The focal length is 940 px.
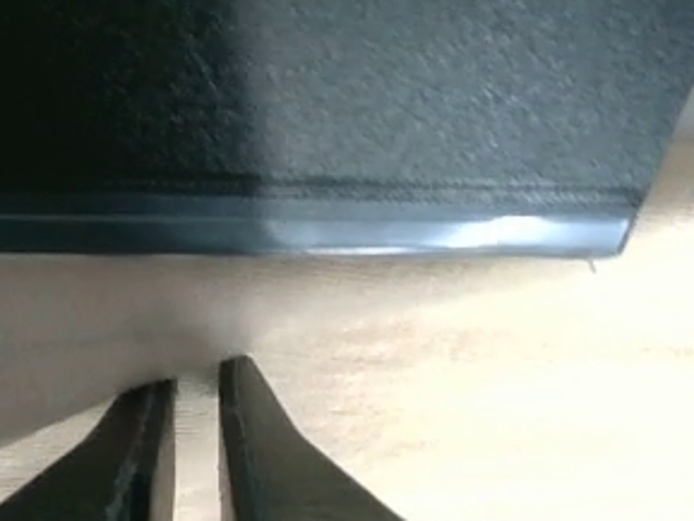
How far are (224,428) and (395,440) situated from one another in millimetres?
61

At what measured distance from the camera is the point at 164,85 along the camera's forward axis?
79 millimetres

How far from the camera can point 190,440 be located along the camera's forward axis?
16.0cm

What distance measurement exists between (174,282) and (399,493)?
0.252 ft

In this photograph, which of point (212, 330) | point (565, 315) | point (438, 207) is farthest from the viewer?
point (565, 315)

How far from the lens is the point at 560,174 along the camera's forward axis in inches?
3.98

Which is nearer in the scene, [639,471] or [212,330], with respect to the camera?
[212,330]

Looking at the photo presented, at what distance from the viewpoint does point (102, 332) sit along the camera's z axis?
0.457 ft

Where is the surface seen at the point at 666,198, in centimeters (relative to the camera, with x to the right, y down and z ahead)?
(5.0, -1.0, 15.8)

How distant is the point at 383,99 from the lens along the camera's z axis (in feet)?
0.29

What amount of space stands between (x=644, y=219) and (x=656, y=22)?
0.07 metres

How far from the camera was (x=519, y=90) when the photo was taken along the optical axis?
9.3cm

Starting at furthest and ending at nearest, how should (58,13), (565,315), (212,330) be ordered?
(565,315), (212,330), (58,13)

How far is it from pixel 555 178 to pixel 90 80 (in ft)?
0.16

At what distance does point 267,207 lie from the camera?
9.0 cm

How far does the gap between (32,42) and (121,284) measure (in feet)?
0.21

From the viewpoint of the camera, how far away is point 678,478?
0.22 metres

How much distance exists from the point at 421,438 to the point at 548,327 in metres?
0.03

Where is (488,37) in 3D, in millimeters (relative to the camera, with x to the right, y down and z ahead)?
(13, -20, 89)

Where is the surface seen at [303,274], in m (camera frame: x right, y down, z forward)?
(-0.007, 0.002, 0.145)

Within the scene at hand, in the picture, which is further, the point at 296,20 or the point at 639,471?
the point at 639,471

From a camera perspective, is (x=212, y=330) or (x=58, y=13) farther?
(x=212, y=330)

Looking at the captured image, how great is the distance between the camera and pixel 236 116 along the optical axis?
0.274ft
